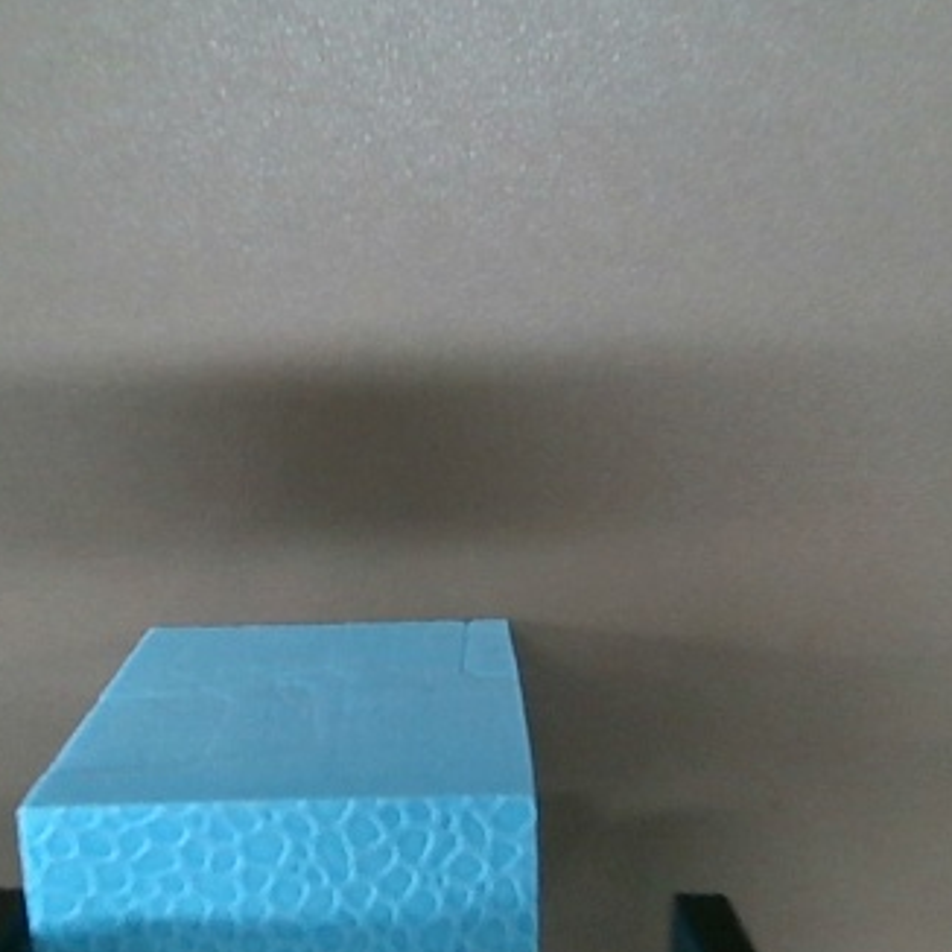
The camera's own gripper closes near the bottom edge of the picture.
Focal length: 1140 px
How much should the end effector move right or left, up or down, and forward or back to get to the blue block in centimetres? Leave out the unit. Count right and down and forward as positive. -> -0.7, -2.7, -3.5
